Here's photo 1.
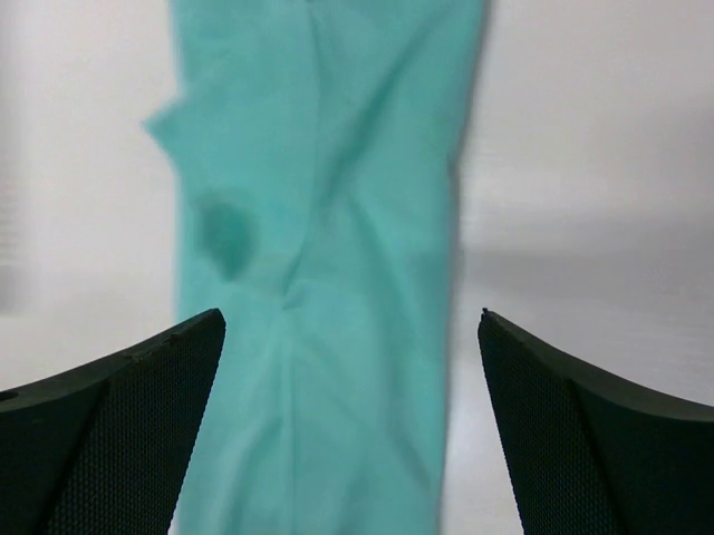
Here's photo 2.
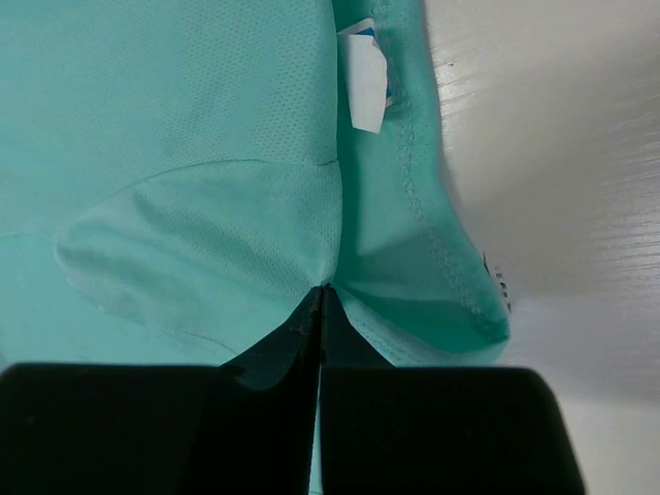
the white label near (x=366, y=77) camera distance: 11.9 cm.
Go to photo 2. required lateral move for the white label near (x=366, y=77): Right.
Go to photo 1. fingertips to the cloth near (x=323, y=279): 15.8 cm.
